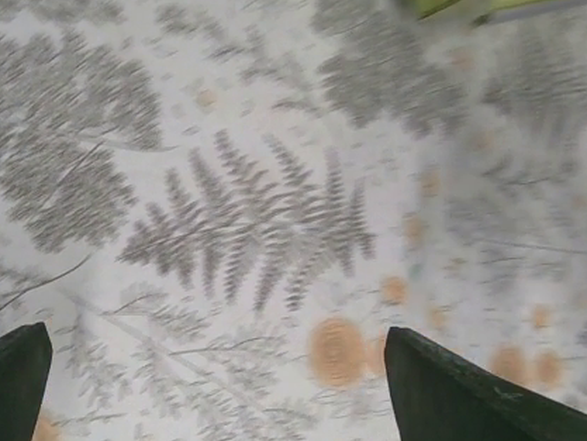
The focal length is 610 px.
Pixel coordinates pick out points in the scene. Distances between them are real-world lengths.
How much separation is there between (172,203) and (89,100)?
0.064 meters

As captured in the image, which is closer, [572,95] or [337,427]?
[337,427]

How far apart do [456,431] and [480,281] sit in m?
0.332

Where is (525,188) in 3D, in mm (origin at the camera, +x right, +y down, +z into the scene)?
(166, -22, 463)

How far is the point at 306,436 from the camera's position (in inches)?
12.95

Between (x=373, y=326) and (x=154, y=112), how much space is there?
17.8cm

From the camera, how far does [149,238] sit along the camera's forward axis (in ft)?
0.970

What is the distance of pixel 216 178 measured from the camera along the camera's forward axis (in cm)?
32.2

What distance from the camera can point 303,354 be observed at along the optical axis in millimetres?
335

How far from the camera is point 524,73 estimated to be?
1.578 feet

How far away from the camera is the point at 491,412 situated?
0.093 metres

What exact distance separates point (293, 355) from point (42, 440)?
0.454 feet

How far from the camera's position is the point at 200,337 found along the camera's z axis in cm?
30.3

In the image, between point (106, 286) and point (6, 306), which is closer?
point (6, 306)

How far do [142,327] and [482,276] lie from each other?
242 mm

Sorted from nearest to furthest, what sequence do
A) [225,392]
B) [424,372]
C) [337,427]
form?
[424,372] → [225,392] → [337,427]

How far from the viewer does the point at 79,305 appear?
10.69 inches

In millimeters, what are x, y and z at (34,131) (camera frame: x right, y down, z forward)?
(-121, -41, 273)

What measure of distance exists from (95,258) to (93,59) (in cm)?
9.8

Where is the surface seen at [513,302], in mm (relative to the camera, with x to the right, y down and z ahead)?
(151, 58, 438)

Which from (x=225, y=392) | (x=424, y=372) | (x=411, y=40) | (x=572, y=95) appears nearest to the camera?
(x=424, y=372)

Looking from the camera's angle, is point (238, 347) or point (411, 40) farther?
point (411, 40)

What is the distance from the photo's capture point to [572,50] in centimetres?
51.9
